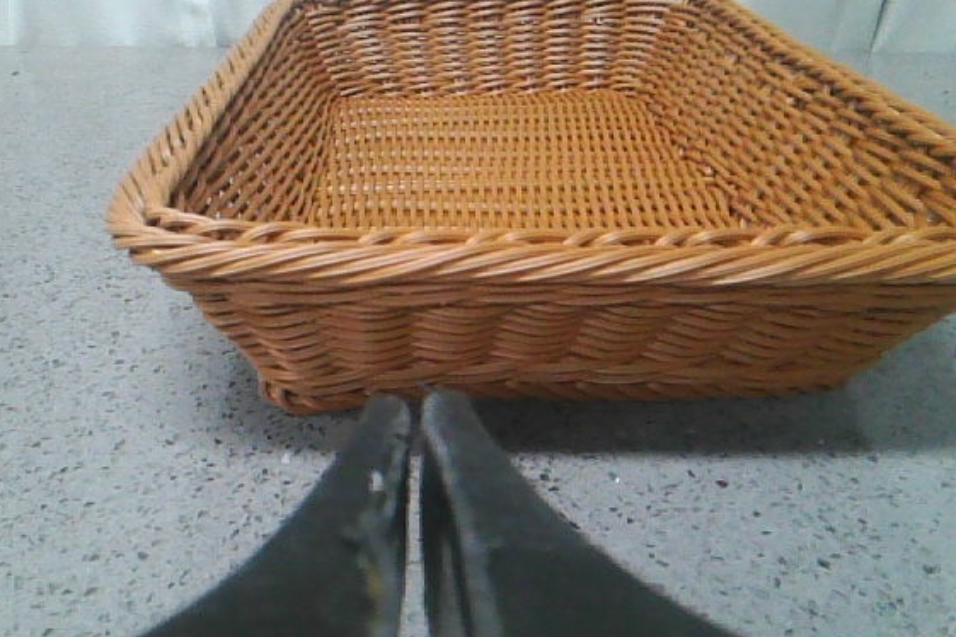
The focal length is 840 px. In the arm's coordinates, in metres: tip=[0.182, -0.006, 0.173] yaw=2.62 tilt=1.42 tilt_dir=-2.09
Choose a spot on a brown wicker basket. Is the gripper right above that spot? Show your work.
Brown wicker basket: at (547, 266)
Going straight down, the gripper lands: below the image
Error right in the image ~ 0.032 m
Error up in the image ~ 0.078 m
Image right, in the arm's axes = (cos(yaw), sin(yaw)) = (cos(2.62), sin(2.62)) = (-0.867, 0.498)
Image up, in the arm's axes = (-sin(yaw), cos(yaw)) = (-0.498, -0.867)
Move = error right * image right + error up * image up = 0.032 * (-0.867, 0.498) + 0.078 * (-0.498, -0.867) = (-0.067, -0.052) m
Goal = tip + move = (0.182, -0.006) + (-0.067, -0.052) = (0.115, -0.058) m
Length of the move = sqrt((-0.067)**2 + (-0.052)**2) = 0.085 m
Lined up (within 0.02 m)? 0.085 >= 0.02, so no
